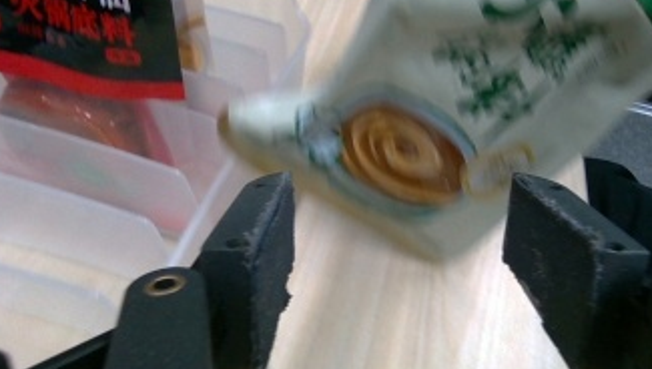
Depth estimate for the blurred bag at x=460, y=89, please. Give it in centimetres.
Depth: 15.5 cm.
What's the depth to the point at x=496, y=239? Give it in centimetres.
The camera is 22.6 cm from the point at x=496, y=239.
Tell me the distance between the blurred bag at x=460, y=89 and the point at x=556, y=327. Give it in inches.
The distance is about 3.9 in.
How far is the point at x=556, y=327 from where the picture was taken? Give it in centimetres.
About 7.8 cm from the camera.
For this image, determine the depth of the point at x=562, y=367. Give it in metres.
The depth is 0.188 m.
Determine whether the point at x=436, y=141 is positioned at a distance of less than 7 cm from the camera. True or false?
false
